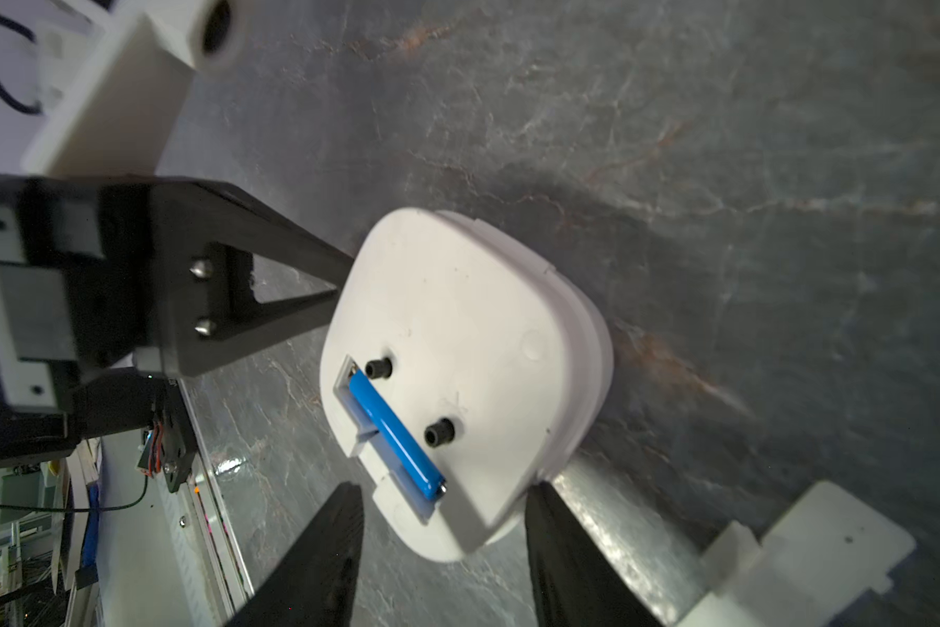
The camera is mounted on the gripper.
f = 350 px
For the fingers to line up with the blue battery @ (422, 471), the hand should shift 6 millimeters to the left.
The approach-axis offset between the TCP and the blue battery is 11 millimeters.
